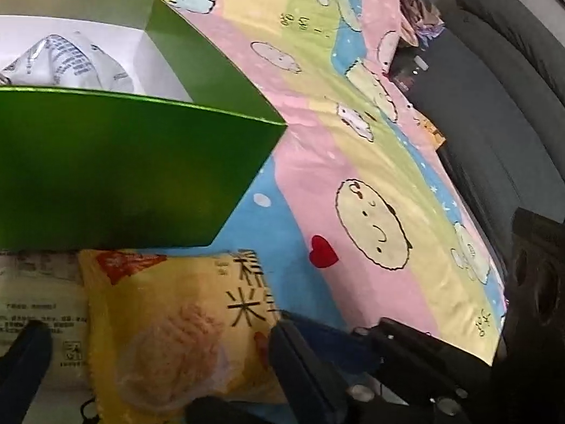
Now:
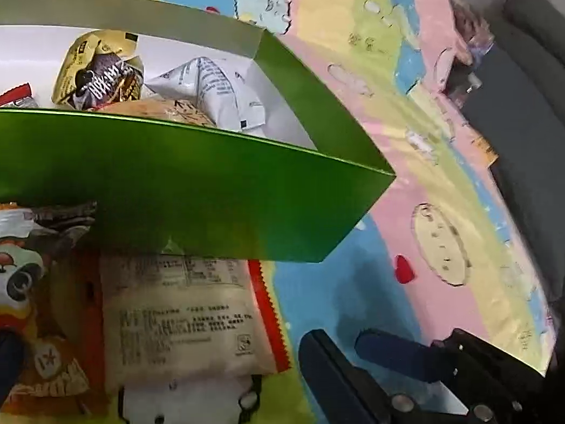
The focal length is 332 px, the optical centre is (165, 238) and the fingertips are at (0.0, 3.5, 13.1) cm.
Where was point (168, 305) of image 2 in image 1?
out of view
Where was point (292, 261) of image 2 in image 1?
[174, 246]
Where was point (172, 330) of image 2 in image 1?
out of view
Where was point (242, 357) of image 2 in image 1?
[68, 367]
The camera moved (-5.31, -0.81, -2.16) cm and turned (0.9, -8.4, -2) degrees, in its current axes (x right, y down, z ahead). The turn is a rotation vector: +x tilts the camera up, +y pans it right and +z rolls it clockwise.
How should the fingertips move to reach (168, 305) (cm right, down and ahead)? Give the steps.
Match in image 1: out of view, so can't triangulate
Depth by eye ≈ 14.8 cm
Right of the camera = (x - centre x) · depth / focal length = (168 - 165) · 14.8 / 332 = 0.1 cm
Down from the camera = (y - centre y) · depth / focal length = (305 - 238) · 14.8 / 332 = 3.0 cm
Offset = (right, down, depth) - fingertips = (0.1, 3.0, 14.8) - (0.0, 3.5, 13.1) = (0.1, -0.5, 1.7) cm
Is that point where the fingertips would close? no
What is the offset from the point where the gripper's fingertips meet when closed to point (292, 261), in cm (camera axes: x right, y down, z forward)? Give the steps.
Match in image 1: (174, 246)
Lens distortion: too large to triangulate
Depth by eye ≈ 18.1 cm
Right of the camera ≈ 7.3 cm
Down from the camera ≈ 1.3 cm
Offset = (right, down, depth) - fingertips = (7.3, 1.3, 18.1) - (0.0, 3.5, 13.1) = (7.3, -2.2, 5.0) cm
Is that point where the fingertips would close? no
